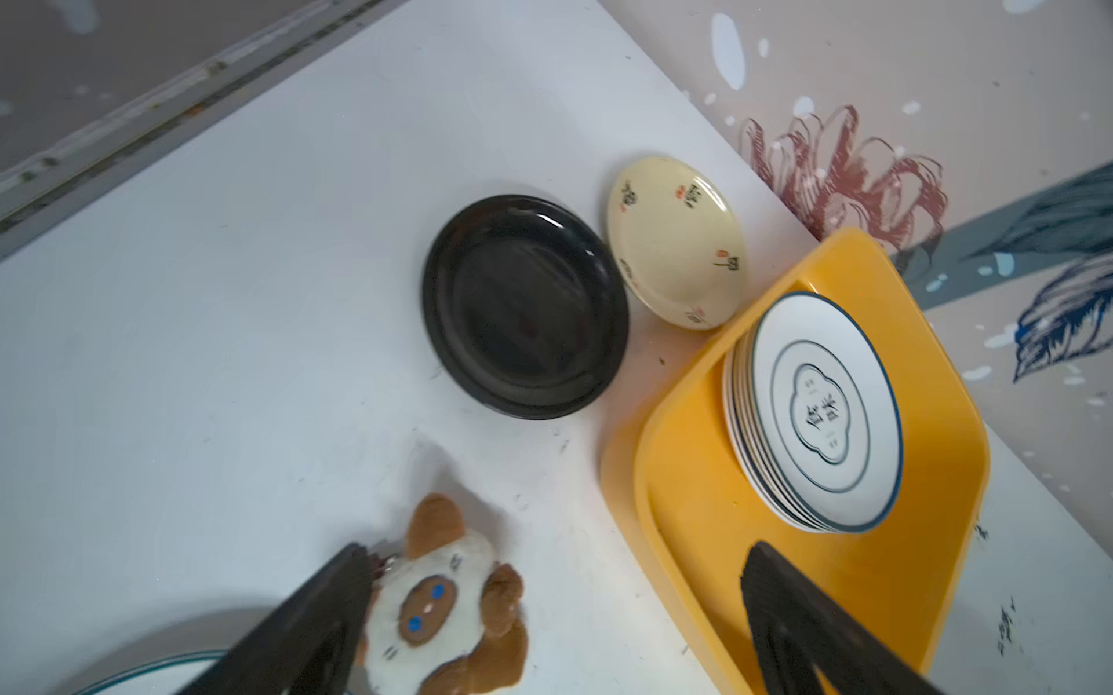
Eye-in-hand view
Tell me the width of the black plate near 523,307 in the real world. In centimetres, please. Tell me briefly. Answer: Maybe 14.4 cm.
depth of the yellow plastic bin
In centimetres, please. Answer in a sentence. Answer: The yellow plastic bin sits about 29.3 cm away.
